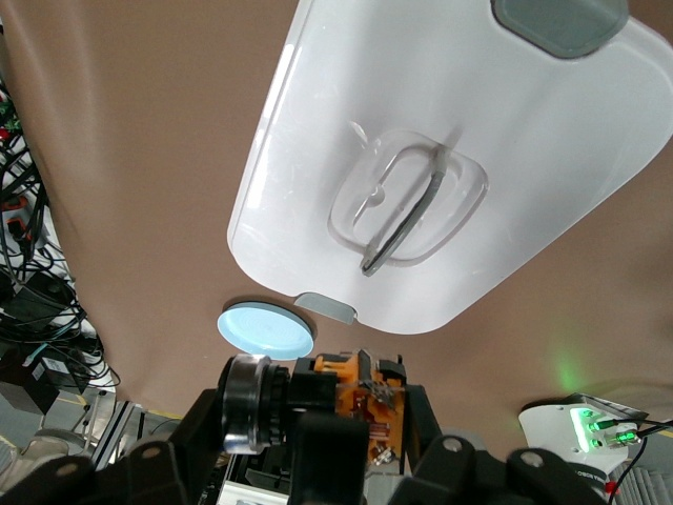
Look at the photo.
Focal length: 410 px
Between the spot at (52, 152) and the spot at (369, 315), the more distant from the lens is the spot at (52, 152).
The distance from the spot at (369, 315) to the spot at (531, 357) is four hundred thirty-eight millimetres.
For the spot at (531, 357) versus the spot at (542, 125), closer to the camera is the spot at (542, 125).
The spot at (486, 20) and the spot at (156, 259) differ in depth, and the closer of them is the spot at (486, 20).
The distance from the camera to the spot at (394, 411) is one hundred forty-three millimetres.
The distance of the spot at (394, 411) from the spot at (156, 259) is about six hundred thirty-one millimetres.
